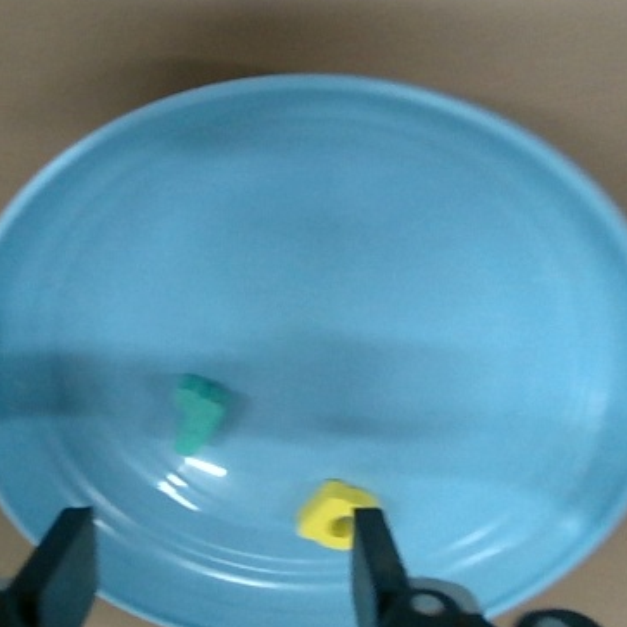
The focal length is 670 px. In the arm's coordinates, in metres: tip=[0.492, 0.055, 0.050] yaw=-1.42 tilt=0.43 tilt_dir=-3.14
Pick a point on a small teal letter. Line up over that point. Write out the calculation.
Small teal letter: at (202, 410)
Spot straight below the gripper: (241, 399)
Gap right in the picture ~ -0.012 m
Gap up in the picture ~ 0.001 m
Picture right, in the arm's axes = (cos(yaw), sin(yaw)) = (cos(-1.42), sin(-1.42)) = (0.150, -0.989)
Picture up, in the arm's axes = (-sin(yaw), cos(yaw)) = (0.989, 0.150)
Move = gap right * picture right + gap up * picture up = -0.012 * (0.150, -0.989) + 0.001 * (0.989, 0.150) = (-0.001, 0.012) m
Goal = tip + move = (0.492, 0.055) + (-0.001, 0.012) = (0.491, 0.067) m
Distance to move = sqrt((-0.001)**2 + 0.012**2) = 0.012 m
Lined up already (within 0.02 m)? 0.012 < 0.02, so yes
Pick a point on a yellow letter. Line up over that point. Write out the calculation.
Yellow letter: at (337, 513)
Spot straight below the gripper: (241, 399)
Gap right in the picture ~ 0.031 m
Gap up in the picture ~ -0.043 m
Picture right, in the arm's axes = (cos(yaw), sin(yaw)) = (cos(-1.42), sin(-1.42)) = (0.150, -0.989)
Picture up, in the arm's axes = (-sin(yaw), cos(yaw)) = (0.989, 0.150)
Move = gap right * picture right + gap up * picture up = 0.031 * (0.150, -0.989) + (-0.043) * (0.989, 0.150) = (-0.038, -0.037) m
Goal = tip + move = (0.492, 0.055) + (-0.038, -0.037) = (0.454, 0.018) m
Distance to move = sqrt((-0.038)**2 + (-0.037)**2) = 0.053 m
Lined up already (within 0.02 m)? 0.053 >= 0.02, so no
